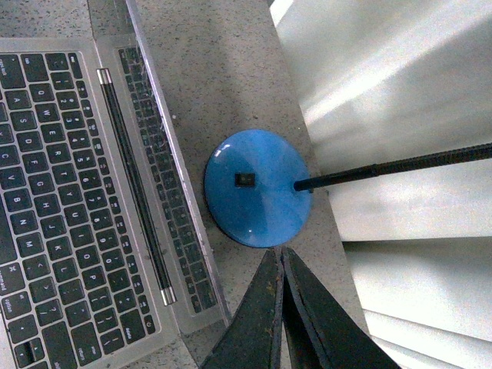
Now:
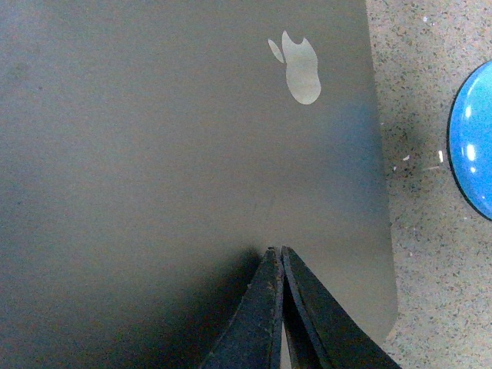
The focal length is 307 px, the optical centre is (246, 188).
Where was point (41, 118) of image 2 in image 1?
out of view
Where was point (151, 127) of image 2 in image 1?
out of view
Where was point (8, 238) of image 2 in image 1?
out of view
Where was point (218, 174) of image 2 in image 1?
out of view
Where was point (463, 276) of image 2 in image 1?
[235, 291]
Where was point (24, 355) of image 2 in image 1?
out of view
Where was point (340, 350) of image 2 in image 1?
on the gripper
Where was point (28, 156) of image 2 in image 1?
out of view
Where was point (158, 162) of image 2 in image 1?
out of view
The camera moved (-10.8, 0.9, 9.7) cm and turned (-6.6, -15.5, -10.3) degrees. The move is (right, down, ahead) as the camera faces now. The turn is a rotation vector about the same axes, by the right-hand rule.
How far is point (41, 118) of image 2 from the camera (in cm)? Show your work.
Match in image 1: out of view, so can't triangulate
Depth by eye ~ 6.5 cm
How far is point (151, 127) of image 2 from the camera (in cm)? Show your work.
Match in image 1: out of view, so can't triangulate
Depth by eye ~ 8.1 cm
